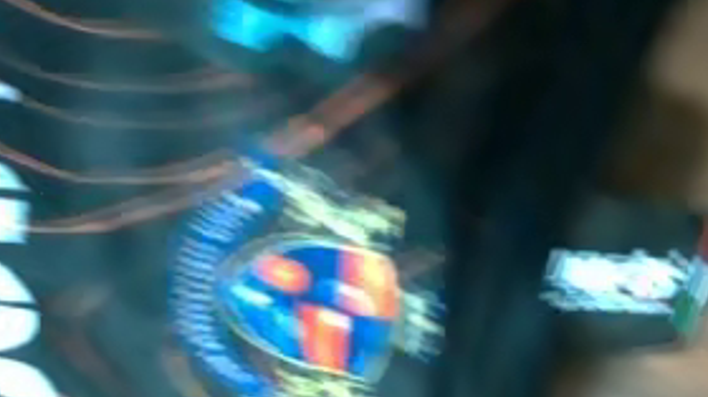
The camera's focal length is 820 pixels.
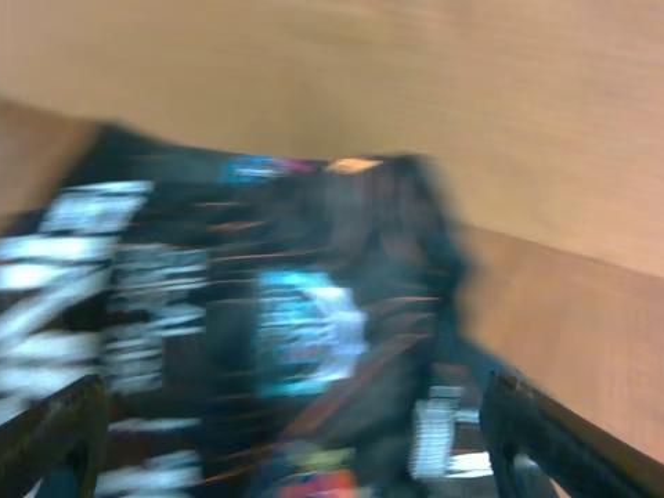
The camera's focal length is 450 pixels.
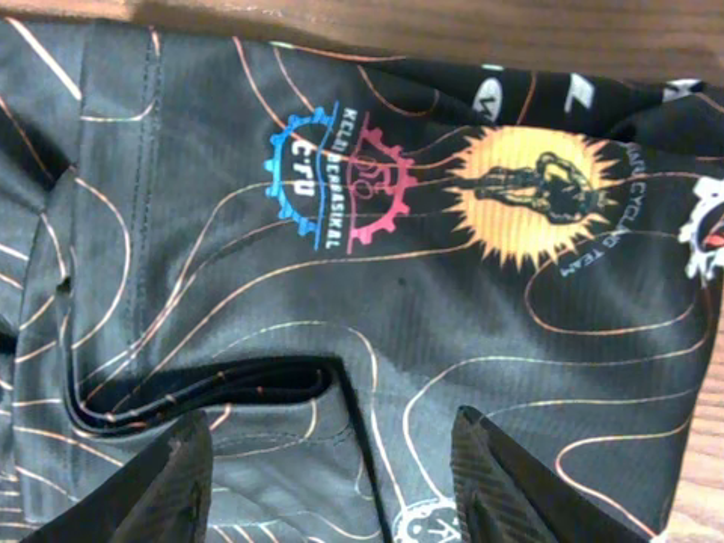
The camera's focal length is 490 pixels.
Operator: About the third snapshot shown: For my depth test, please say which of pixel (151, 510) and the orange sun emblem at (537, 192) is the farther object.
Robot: The orange sun emblem at (537, 192)
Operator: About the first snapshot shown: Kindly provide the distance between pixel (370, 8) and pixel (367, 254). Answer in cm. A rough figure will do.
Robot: Roughly 4 centimetres
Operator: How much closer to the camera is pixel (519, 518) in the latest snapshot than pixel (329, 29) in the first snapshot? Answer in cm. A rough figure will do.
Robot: 7 centimetres
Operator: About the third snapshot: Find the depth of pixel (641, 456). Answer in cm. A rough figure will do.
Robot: Roughly 14 centimetres
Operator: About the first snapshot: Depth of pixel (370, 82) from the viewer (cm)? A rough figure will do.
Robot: Roughly 14 centimetres
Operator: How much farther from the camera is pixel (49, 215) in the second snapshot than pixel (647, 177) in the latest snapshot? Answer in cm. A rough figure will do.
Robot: 9 centimetres
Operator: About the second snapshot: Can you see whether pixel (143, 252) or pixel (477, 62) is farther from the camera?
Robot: Pixel (477, 62)
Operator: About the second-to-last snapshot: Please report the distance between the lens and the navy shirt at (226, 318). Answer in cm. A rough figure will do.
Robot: Roughly 19 centimetres
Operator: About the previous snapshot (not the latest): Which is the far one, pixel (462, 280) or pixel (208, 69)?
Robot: Pixel (208, 69)
